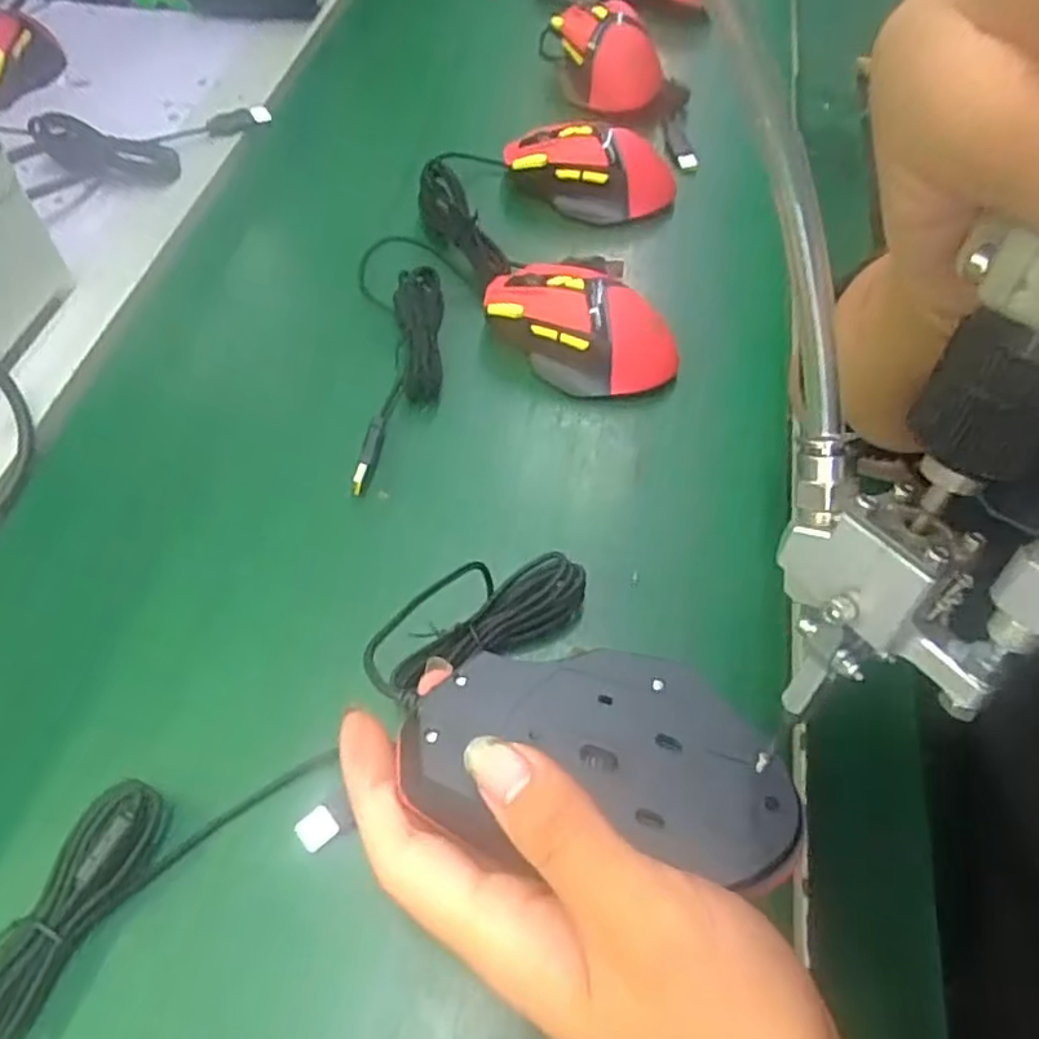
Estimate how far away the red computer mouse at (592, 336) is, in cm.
45.1
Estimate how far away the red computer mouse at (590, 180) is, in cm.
53.6
